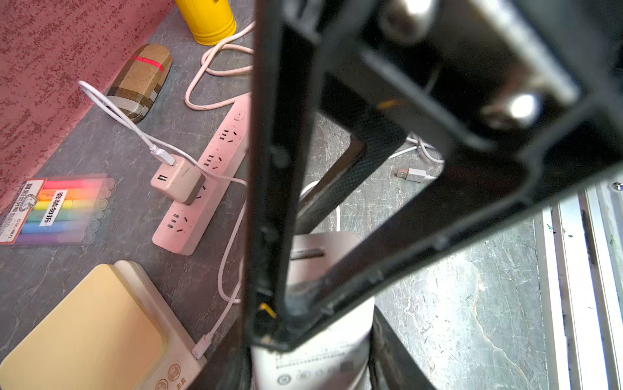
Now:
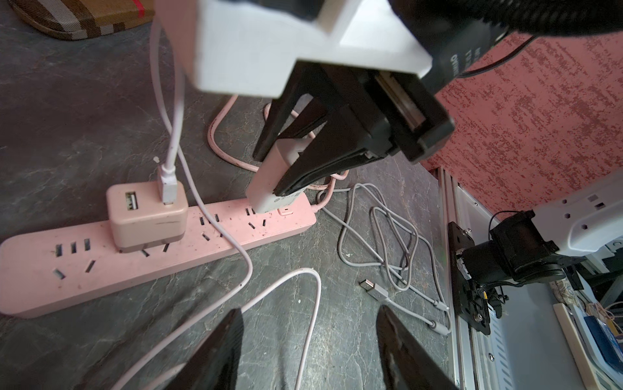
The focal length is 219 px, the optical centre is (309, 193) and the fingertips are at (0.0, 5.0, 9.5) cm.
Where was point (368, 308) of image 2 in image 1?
[409, 192]
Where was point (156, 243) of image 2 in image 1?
[197, 189]
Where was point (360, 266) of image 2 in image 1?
[393, 157]
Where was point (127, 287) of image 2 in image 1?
[211, 217]
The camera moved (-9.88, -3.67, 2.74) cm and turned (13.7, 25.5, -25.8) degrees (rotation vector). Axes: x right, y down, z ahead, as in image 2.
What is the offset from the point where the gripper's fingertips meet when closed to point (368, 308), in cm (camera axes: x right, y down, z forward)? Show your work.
In image 1: (409, 192)
Lens distortion: small
Corrected for the turn = (409, 192) rotated by (-13.7, -25.5, 25.8) degrees = (289, 263)
Shift in x = 289 - 368 = -79 px
Pixels from centre = 289 - 309 = -20 px
Depth = (focal length · move right - pixels from centre · move ahead) / shift = (219 · (-9.88) - (-20) · 2.74) / (-79) = (-2163.72 - (-54.8)) / (-79) = -2108.92 / (-79) = 26.7 cm
Right of the camera ≈ 7.2 cm
Down from the camera ≈ 13.1 cm
From the fingertips = (right, down, depth) - fingertips = (7.2, 13.1, 26.7) - (0.0, 5.0, 9.5) = (7.2, 8.1, 17.2) cm
Between the fingers? no
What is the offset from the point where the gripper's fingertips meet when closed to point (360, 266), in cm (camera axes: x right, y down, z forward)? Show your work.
In image 1: (393, 157)
Lens distortion: small
Corrected for the turn = (393, 157) rotated by (-13.7, -25.5, 25.8) degrees = (290, 226)
Shift in x = 290 - 360 = -70 px
Pixels from centre = 290 - 309 = -19 px
Depth = (focal length · move right - pixels from centre · move ahead) / shift = (219 · (-9.88) - (-19) · 2.74) / (-70) = (-2163.72 - (-52.06)) / (-70) = -2111.66 / (-70) = 30.2 cm
Right of the camera ≈ 7.1 cm
Down from the camera ≈ 9.3 cm
From the fingertips = (right, down, depth) - fingertips = (7.1, 9.3, 30.2) - (0.0, 5.0, 9.5) = (7.1, 4.3, 20.7) cm
Between the fingers? no
